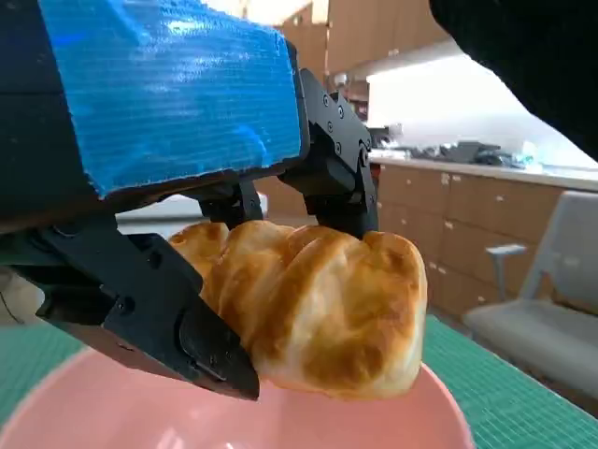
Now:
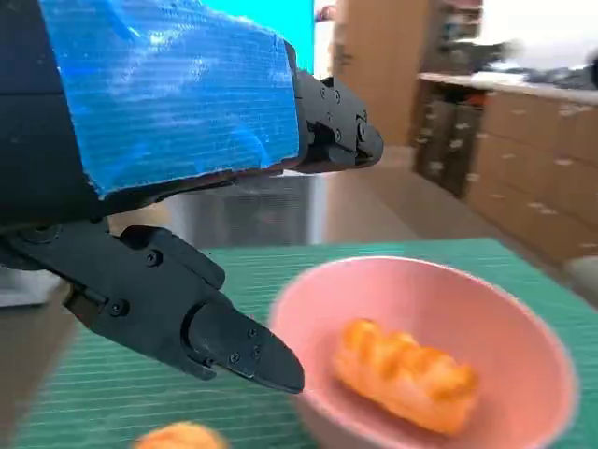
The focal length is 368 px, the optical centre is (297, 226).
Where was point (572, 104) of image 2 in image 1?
[445, 173]
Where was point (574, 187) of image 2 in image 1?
[461, 246]
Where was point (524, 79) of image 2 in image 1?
[407, 155]
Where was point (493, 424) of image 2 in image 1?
out of view
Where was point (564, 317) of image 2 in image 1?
[464, 364]
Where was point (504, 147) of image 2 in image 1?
[399, 214]
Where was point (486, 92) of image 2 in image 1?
[380, 165]
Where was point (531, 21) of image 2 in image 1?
[406, 109]
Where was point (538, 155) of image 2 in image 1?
[428, 219]
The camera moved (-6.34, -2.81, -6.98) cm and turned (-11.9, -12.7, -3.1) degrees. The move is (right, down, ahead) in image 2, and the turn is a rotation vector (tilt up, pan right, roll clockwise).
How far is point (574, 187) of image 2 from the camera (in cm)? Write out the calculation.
Match in image 1: (461, 246)
Lens distortion: small
Corrected for the turn = (461, 246) rotated by (11.9, 12.7, 3.1) degrees = (574, 179)
Parallax in y = 179 − 187 = -8 px, too small to triangulate
Depth ≈ 180.9 cm
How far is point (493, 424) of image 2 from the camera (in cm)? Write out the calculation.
Match in image 1: out of view, so can't triangulate
Depth ≈ 24.1 cm
